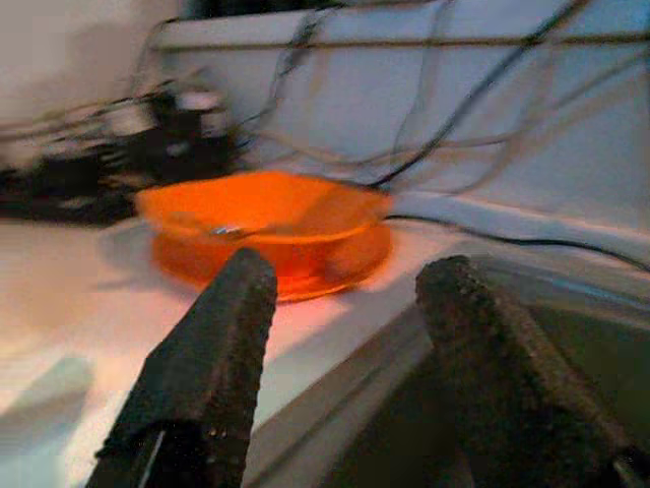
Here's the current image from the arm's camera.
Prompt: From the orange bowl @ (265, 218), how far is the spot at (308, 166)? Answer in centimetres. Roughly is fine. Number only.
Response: 19

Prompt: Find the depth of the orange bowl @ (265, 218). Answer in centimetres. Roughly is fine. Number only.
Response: 40

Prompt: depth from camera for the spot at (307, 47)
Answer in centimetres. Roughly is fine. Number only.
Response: 52

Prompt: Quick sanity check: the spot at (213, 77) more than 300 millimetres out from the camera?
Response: yes

